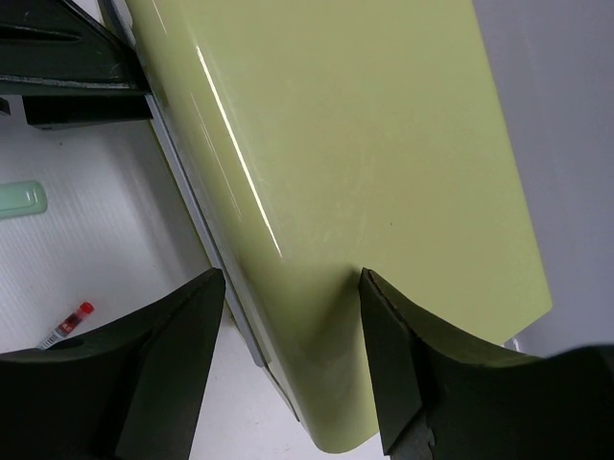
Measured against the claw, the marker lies left.
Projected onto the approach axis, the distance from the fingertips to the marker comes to 5.3 cm.
